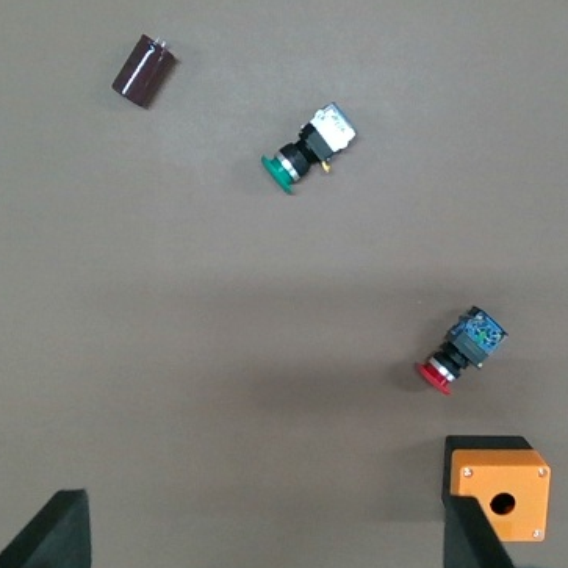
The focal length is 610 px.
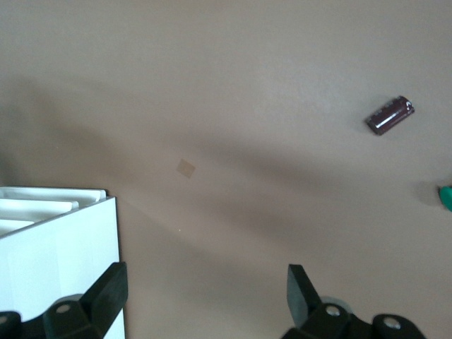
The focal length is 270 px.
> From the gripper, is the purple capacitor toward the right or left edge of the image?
Right
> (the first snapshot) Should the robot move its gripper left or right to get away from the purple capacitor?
Right
